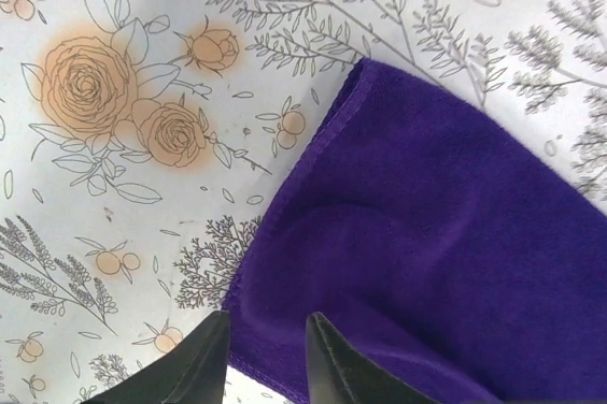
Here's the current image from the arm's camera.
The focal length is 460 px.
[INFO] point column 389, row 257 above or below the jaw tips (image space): above
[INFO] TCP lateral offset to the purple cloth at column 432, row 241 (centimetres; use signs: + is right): 7.4
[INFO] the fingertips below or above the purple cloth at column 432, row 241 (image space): below
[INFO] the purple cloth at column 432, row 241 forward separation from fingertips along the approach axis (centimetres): 6.1
